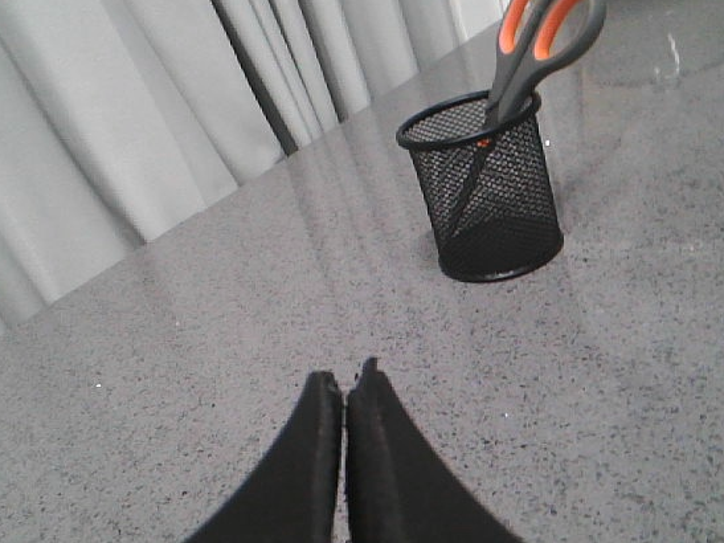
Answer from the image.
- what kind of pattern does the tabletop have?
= small dark and light speckles
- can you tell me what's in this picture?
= a black mesh cup holding scissors with grey and orange handles sits on a speckled grey surface, with white curtains behind and dark gripper fingers at the bottom.
- Compute the norm of the vector from the scissors at column 524, row 61 to the surface at column 422, row 412. Give it in cm. A rough figure will do. Digits only.
= 21
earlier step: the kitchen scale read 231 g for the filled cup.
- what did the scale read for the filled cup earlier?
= the scale read 231 g.
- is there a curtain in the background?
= yes, a white one
